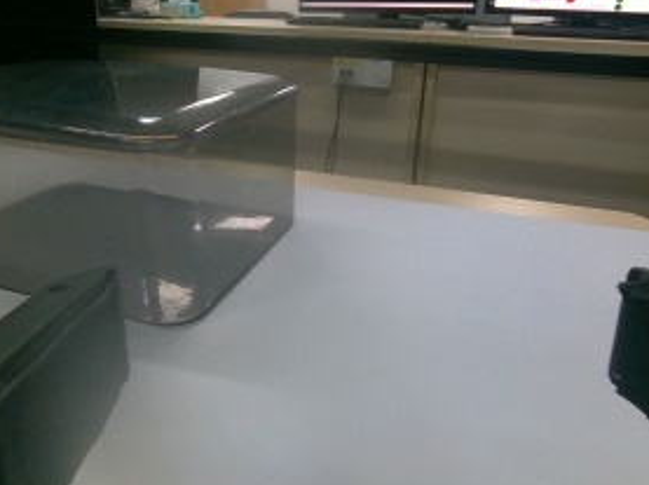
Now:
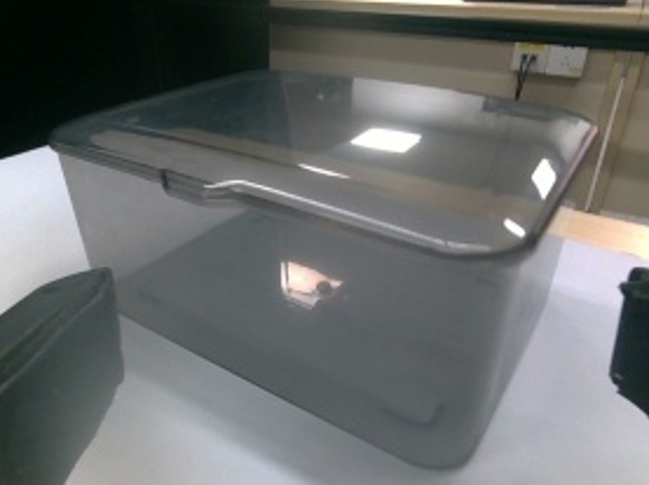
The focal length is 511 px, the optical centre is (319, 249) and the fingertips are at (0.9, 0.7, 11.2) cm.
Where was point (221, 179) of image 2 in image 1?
out of view
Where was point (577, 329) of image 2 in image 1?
[312, 242]
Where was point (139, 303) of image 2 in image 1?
out of view
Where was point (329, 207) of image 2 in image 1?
[56, 125]
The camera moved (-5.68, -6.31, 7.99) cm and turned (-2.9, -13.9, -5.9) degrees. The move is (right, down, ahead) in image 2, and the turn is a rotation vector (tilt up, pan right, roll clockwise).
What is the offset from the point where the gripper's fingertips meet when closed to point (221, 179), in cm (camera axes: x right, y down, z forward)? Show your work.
Same point in image 1: out of view, so can't triangulate
Estimated depth ≈ 18.9 cm
Right of the camera = (x - centre x) × depth / focal length = (221 - 319) × 18.9 / 511 = -3.6 cm
Down from the camera = (y - centre y) × depth / focal length = (179 - 249) × 18.9 / 511 = -2.6 cm
From the fingertips = (right, down, depth) - fingertips = (-3.6, -2.6, 18.9) - (0.9, 0.7, 11.2) = (-4.5, -3.3, 7.7) cm
Between the fingers? no
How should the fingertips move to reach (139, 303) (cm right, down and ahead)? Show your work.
Same point in image 1: out of view, so can't triangulate
Estimated depth ≈ 26.5 cm
Right of the camera = (x - centre x) × depth / focal length = (139 - 319) × 26.5 / 511 = -9.3 cm
Down from the camera = (y - centre y) × depth / focal length = (303 - 249) × 26.5 / 511 = 2.8 cm
From the fingertips = (right, down, depth) - fingertips = (-9.3, 2.8, 26.5) - (0.9, 0.7, 11.2) = (-10.2, 2.1, 15.3) cm
Between the fingers? no
